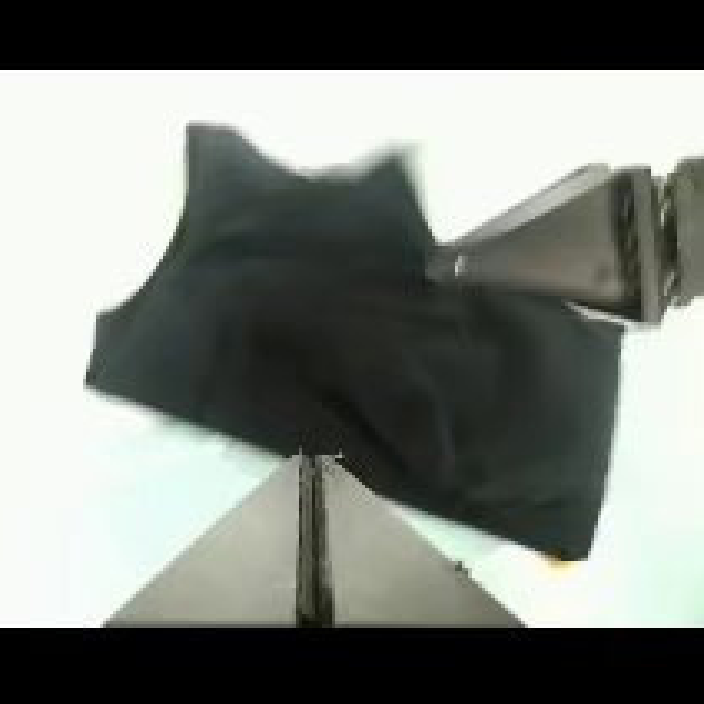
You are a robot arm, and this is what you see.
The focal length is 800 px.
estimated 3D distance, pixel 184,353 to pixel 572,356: 266 mm
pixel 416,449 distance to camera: 477 mm
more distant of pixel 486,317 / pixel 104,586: pixel 486,317
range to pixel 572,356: 543 mm
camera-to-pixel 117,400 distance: 405 mm
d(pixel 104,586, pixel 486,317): 281 mm
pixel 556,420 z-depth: 526 mm
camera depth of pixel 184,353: 423 mm
